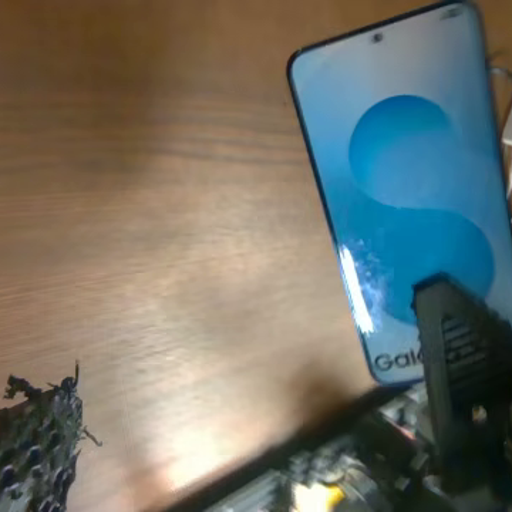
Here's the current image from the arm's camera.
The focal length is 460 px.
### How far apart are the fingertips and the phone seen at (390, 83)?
around 132 millimeters

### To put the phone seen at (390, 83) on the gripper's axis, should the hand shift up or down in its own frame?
up

